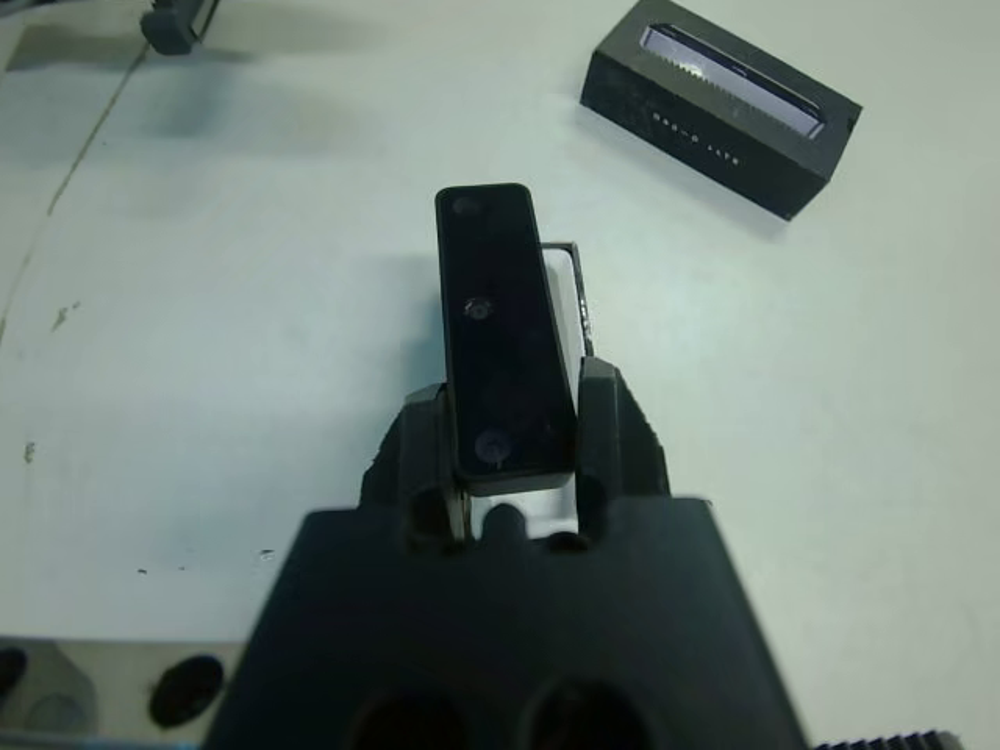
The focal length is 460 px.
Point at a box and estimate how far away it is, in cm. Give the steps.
Position in the image: (703, 94)
Edges: (604, 40), (833, 168)
Span in the image = sqrt((833 - 604)^2 + (168 - 40)^2) = 262 px
Physical span: about 11.0 cm
Depth = focal length * physical span / span in the image = 460 * 11.0 / 262 = 19.3 cm
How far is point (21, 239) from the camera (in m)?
0.169
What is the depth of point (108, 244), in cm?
17.3
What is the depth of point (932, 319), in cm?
20.3
